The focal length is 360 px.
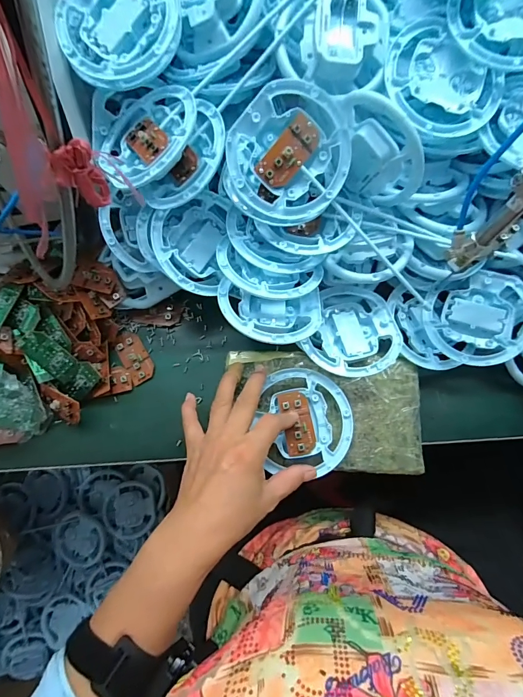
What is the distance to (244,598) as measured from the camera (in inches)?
13.98

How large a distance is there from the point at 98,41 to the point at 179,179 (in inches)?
5.06

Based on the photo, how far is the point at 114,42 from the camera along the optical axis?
313 millimetres

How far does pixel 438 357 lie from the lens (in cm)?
39.1

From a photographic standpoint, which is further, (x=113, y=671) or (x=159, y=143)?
(x=159, y=143)

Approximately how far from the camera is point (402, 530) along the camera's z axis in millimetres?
428

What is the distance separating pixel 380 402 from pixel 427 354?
76 millimetres

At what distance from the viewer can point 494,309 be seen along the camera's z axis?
1.268 feet

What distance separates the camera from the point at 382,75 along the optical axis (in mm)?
317

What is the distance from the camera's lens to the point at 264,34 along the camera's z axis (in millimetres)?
327

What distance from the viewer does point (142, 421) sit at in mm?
397

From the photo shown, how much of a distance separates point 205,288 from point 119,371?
0.14 meters

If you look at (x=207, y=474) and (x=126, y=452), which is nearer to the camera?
(x=207, y=474)

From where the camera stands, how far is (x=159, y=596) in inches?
10.29

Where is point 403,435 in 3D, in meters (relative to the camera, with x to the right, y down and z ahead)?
(0.146, 0.089, 0.373)

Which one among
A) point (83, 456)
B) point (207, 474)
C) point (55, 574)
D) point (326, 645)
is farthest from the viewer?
point (55, 574)

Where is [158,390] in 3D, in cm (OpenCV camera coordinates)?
(-11.4, 4.6, 40.4)

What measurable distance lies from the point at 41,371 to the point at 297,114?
0.35 m

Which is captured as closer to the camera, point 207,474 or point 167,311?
point 207,474

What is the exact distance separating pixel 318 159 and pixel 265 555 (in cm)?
43.2

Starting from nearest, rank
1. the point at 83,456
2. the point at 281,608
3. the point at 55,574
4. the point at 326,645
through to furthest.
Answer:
the point at 326,645
the point at 281,608
the point at 83,456
the point at 55,574

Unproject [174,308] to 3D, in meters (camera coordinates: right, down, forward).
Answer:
(-0.103, -0.047, 0.429)

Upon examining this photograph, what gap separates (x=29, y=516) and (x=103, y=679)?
23.55 inches
